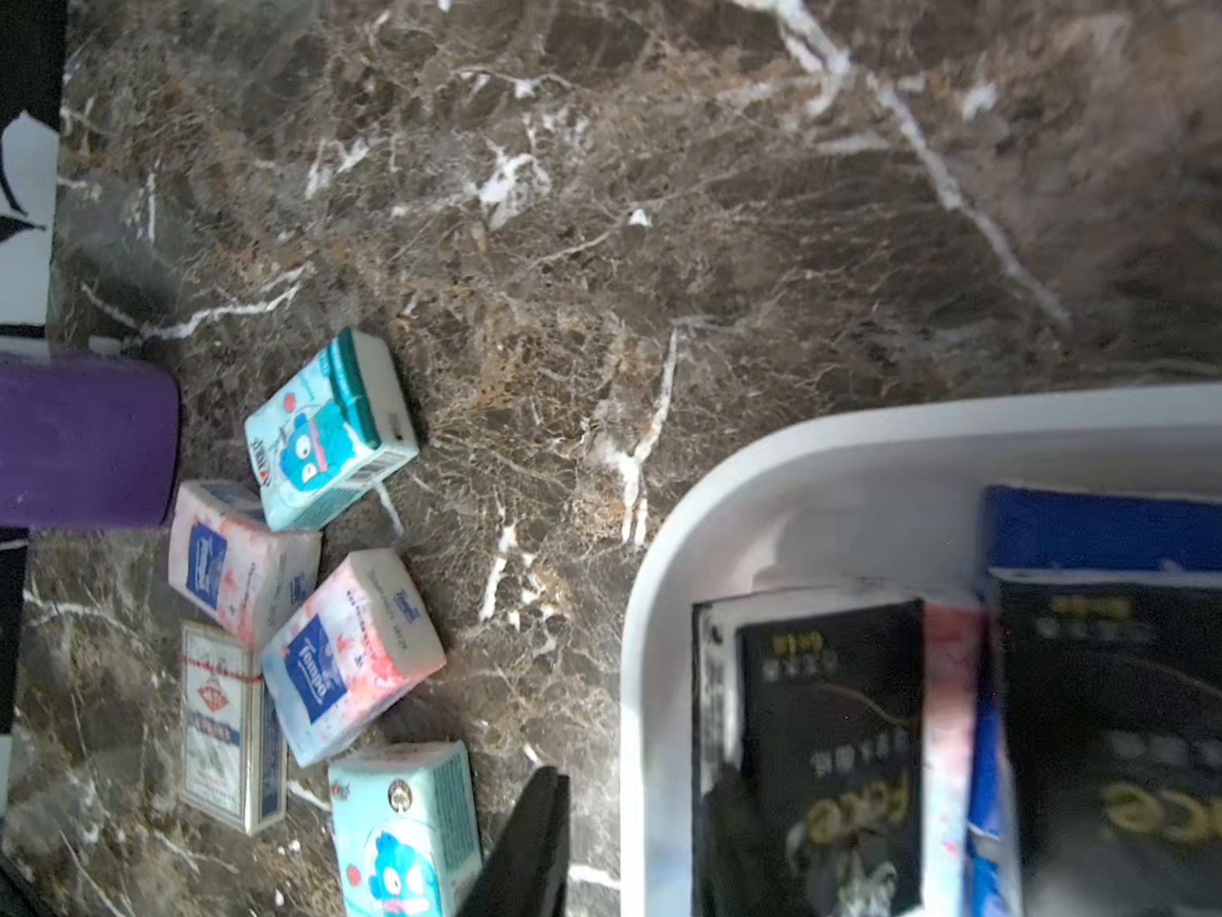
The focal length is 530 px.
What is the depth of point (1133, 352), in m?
0.130
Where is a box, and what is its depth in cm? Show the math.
Position in the image: (403, 791)
Opposite edges: (336, 852), (477, 834)
Apparent span = √((477 − 336)² + (852 − 834)²) = 142 px
True span ≈ 5.4 cm
Distance from the camera = focal length × true span ÷ apparent span = 530 × 5.4 ÷ 142 = 20.2 cm
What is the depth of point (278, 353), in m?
0.268
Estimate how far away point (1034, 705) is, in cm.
9.3
